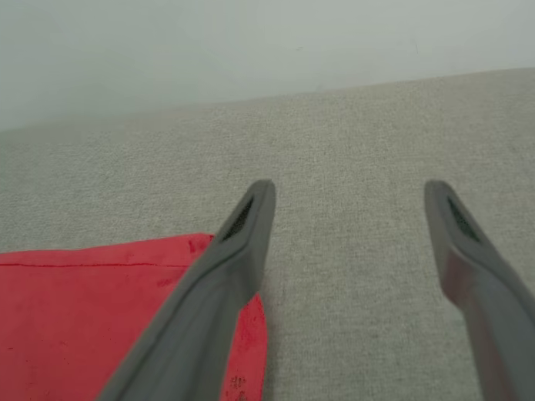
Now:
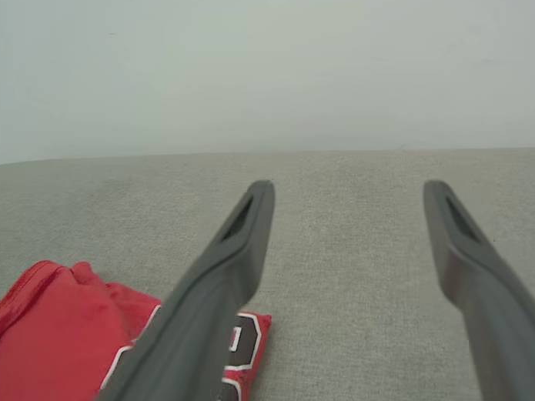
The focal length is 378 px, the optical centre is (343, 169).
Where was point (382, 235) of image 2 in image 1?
hidden
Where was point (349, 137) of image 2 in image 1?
[252, 82]
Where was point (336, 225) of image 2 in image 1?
[191, 218]
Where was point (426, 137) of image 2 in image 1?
[346, 73]
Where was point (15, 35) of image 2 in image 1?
out of view
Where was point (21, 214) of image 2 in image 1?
out of view
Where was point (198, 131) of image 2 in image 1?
[59, 94]
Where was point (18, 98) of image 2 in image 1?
out of view
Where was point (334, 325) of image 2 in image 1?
out of view
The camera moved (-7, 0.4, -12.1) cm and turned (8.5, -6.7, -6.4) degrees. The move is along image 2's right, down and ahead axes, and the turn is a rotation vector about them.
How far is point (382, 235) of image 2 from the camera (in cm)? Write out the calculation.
Same point in image 1: hidden, so can't triangulate
Depth by eye ~ 35.5 cm
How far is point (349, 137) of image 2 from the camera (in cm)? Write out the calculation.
Same point in image 1: (252, 82)
Lens distortion: small
Corrected for the turn = (252, 82) rotated by (-8.5, 6.7, 6.4) degrees = (306, 134)
Disparity in x = 306 - 349 = -43 px
Pixels from centre = 306 - 343 = -37 px
Depth = (focal length * move right - pixels from centre * move ahead) / disparity = (378 * (-7) - (-37) * (-12.1)) / (-43) = (-2646 - 447.7) / (-43) = -3093.7 / (-43) = 71.9 cm
